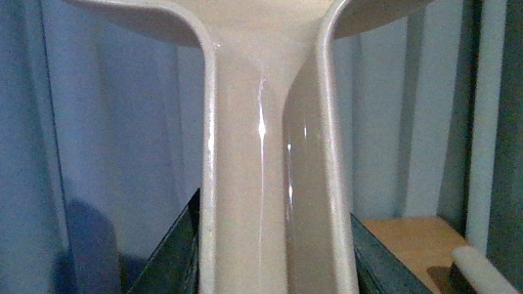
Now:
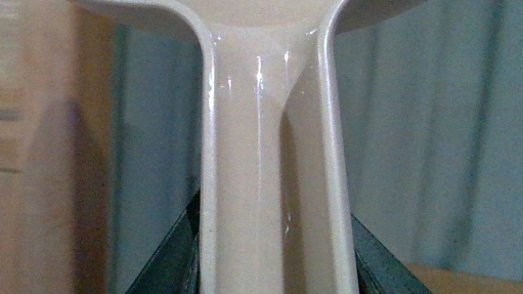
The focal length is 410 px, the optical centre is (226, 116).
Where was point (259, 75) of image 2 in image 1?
moved
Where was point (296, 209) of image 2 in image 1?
moved
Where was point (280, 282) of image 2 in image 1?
moved
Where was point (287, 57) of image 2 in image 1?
moved
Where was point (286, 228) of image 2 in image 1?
moved
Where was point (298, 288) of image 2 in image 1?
moved
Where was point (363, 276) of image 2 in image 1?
on the gripper
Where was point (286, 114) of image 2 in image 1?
moved
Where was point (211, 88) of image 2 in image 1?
moved
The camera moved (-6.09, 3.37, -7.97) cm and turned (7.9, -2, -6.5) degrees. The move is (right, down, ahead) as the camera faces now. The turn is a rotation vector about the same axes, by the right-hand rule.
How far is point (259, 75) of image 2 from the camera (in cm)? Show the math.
Same point in image 1: it moved, so can't triangulate
Estimated depth ≈ 10.1 cm
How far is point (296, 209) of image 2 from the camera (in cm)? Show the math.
Same point in image 1: it moved, so can't triangulate
Estimated depth ≈ 8.9 cm
